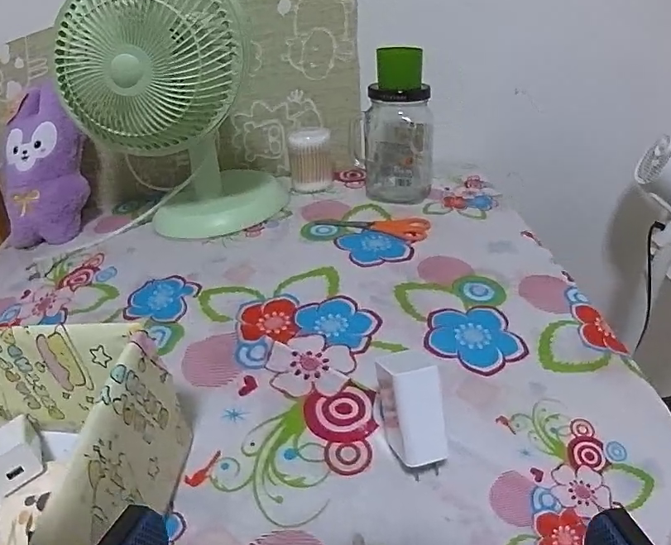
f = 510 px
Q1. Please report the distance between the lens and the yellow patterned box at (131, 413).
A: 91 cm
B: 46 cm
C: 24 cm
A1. C

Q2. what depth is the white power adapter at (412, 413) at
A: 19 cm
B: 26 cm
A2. B

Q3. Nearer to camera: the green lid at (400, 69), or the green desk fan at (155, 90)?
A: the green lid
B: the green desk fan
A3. B

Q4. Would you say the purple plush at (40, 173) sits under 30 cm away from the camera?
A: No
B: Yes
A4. A

